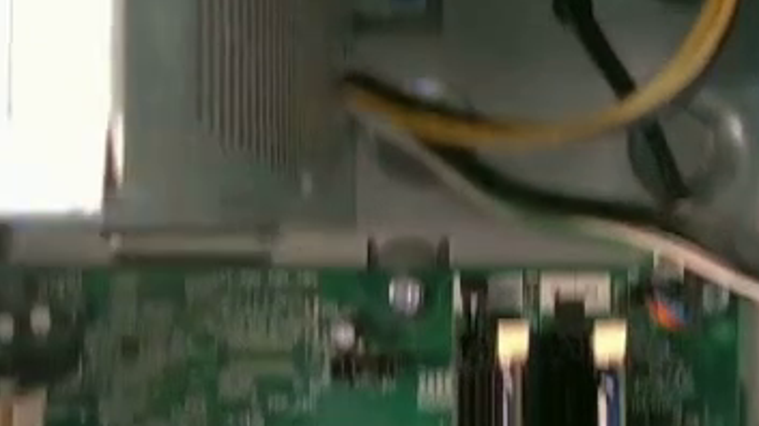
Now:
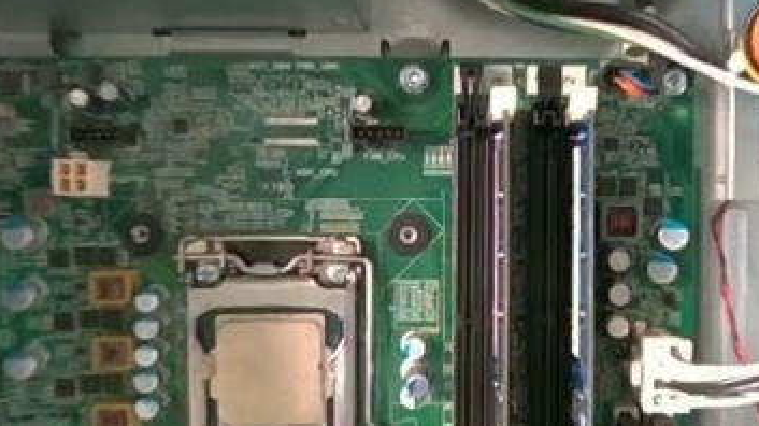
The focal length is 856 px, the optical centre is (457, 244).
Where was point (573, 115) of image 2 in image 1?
[597, 353]
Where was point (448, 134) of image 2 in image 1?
[447, 358]
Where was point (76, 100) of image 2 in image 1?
[3, 331]
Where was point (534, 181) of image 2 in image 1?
[550, 423]
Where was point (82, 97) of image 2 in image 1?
[10, 328]
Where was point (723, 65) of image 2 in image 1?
out of view
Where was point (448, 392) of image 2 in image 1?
out of view
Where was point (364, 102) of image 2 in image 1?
[347, 326]
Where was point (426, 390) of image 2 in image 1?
out of view
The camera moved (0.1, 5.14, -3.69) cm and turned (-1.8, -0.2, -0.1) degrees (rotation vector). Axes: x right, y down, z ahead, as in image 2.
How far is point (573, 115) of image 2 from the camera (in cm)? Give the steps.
In image 1: (597, 353)
Lens distortion: small
With the camera's turn undone = (597, 353) rotated by (1.8, 0.2, 0.1) degrees = (599, 326)
Shift in y = 326 − 115 = 211 px
Pixels from centre = 326 − 244 = 82 px
Depth = (focal length × move down − pixels from centre × move ahead) / shift = (856 × 5.14 − 82 × (-3.69)) / 211 = (4399.84 − (-302.58)) / 211 = 4702.42 / 211 = 22.3 cm
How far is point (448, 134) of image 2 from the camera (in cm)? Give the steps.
In image 1: (447, 358)
Lens distortion: small
With the camera's turn undone = (447, 358) rotated by (1.8, 0.2, 0.1) degrees = (450, 331)
Shift in y = 331 − 134 = 197 px
Pixels from centre = 331 − 244 = 87 px
Depth = (focal length × move down − pixels from centre × move ahead) / shift = (856 × 5.14 − 87 × (-3.69)) / 197 = (4399.84 − (-321.03)) / 197 = 4720.87 / 197 = 24.0 cm
